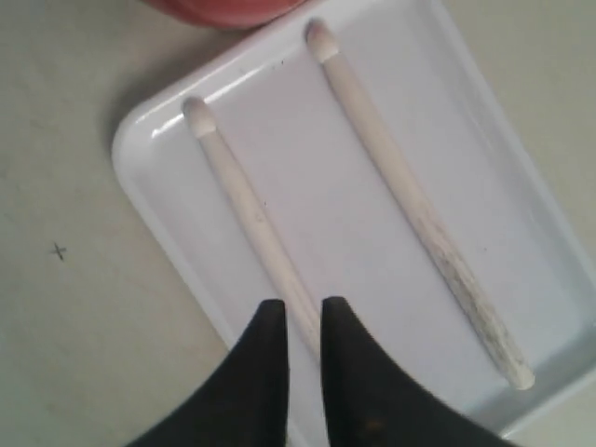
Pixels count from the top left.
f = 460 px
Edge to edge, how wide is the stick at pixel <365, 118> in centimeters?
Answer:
1.5 cm
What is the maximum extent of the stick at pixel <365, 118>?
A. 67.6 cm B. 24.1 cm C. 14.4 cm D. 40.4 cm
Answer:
B. 24.1 cm
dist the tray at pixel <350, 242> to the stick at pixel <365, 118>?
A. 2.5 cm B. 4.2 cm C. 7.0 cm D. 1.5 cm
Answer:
C. 7.0 cm
